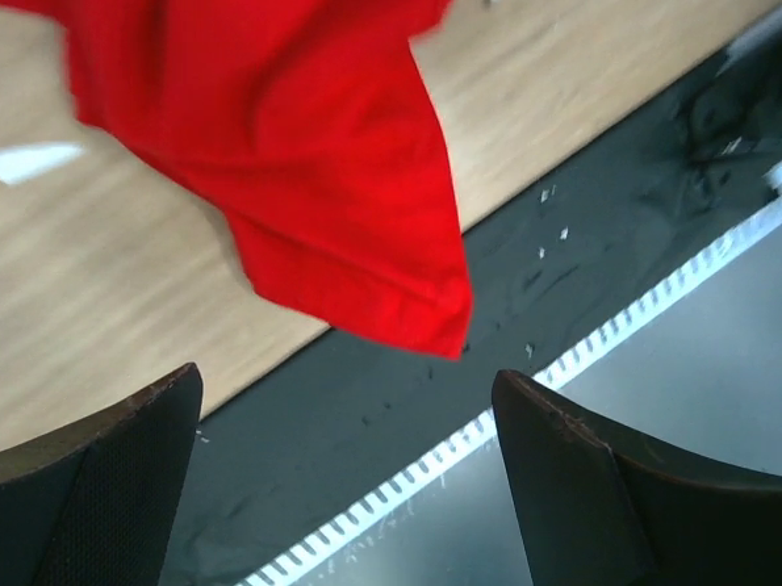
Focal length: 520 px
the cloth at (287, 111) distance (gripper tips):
13.1 cm
